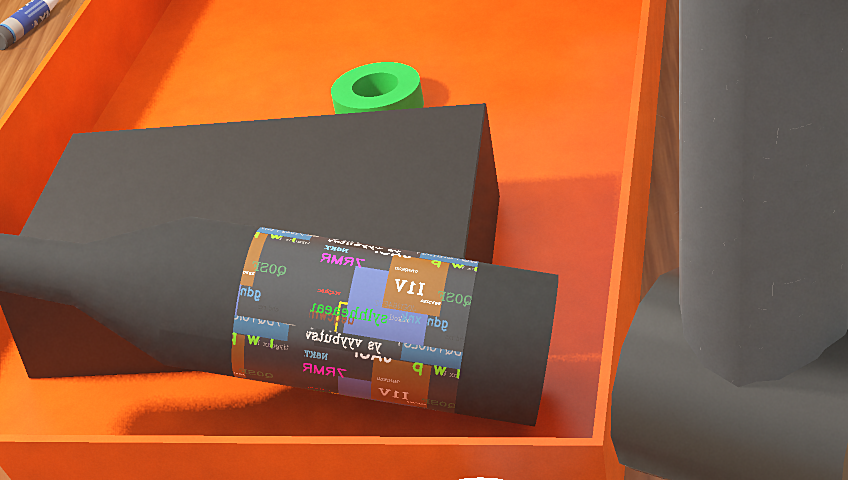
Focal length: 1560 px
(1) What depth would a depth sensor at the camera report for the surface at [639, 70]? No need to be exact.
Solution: roughly 914 millimetres
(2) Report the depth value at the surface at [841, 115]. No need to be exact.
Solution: roughly 438 millimetres
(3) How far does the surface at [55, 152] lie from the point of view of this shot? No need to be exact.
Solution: roughly 1046 millimetres
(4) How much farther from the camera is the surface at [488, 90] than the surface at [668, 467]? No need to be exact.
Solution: roughly 558 millimetres
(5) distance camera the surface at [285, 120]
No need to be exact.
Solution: roughly 936 millimetres
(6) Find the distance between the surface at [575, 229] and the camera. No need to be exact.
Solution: roughly 919 millimetres
